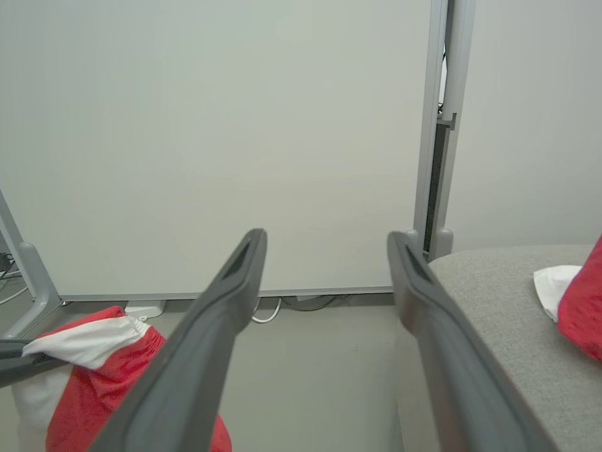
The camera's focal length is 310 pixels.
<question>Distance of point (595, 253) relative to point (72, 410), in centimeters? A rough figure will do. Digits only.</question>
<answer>42</answer>
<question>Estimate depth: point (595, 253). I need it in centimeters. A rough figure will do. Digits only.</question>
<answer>23</answer>
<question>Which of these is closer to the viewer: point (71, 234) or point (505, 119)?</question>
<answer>point (505, 119)</answer>
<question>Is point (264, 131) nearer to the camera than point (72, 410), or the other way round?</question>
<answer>point (72, 410)</answer>
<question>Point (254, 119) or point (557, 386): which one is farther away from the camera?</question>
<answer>point (254, 119)</answer>
